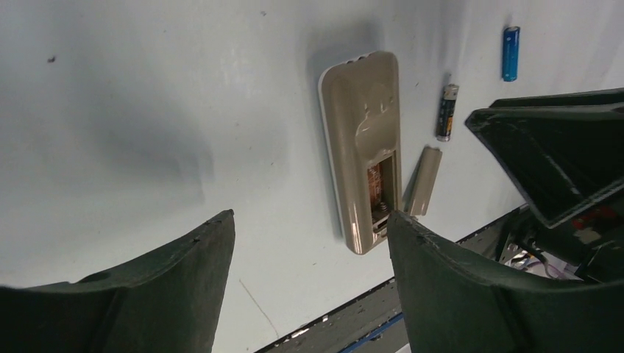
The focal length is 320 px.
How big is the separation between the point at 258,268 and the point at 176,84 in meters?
0.12

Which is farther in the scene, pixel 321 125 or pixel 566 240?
pixel 566 240

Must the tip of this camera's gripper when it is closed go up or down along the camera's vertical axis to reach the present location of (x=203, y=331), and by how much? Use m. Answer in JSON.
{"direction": "down", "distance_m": 0.034}

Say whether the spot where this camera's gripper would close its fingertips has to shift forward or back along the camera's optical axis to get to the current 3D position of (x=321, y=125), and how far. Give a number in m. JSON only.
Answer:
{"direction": "forward", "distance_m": 0.032}

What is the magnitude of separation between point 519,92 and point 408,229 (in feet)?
0.84

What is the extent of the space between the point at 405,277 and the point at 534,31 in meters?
0.27

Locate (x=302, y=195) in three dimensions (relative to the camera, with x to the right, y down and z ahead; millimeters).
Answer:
(-7, 11, 195)

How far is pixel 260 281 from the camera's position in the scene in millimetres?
204

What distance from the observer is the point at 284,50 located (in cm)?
15.2

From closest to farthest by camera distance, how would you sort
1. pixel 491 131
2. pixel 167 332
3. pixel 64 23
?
pixel 167 332
pixel 64 23
pixel 491 131

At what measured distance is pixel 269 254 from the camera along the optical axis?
0.20m

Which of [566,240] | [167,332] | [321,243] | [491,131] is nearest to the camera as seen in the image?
[167,332]

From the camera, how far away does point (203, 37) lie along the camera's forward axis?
130mm

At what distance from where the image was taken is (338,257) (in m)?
0.24

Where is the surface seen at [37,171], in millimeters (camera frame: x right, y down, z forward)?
(-103, -2, 117)

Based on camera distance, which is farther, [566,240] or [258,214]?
[566,240]

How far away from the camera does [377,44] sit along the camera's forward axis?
0.596ft

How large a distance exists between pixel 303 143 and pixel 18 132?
0.12 m

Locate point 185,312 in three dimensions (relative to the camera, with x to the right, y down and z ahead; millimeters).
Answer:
(-38, 40, 93)

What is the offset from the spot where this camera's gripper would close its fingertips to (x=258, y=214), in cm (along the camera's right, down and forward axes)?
(-3.0, 0.3, 3.2)

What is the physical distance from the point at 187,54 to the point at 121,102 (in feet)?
0.11

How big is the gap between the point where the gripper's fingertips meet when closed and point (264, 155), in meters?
0.04

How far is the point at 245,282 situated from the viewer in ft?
0.65

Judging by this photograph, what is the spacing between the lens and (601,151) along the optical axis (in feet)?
0.51

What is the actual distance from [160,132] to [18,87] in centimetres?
4.6

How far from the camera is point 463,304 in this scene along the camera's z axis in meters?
0.07

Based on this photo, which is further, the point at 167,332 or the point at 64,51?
the point at 64,51
